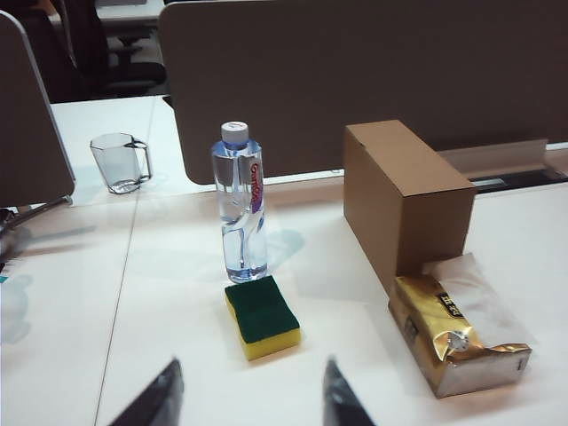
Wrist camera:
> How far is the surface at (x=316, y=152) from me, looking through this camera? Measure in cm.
Roughly 83.0cm from the viewpoint.
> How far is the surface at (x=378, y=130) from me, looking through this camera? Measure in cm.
Roughly 63.6cm from the viewpoint.
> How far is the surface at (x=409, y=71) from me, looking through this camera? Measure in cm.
Roughly 77.6cm from the viewpoint.
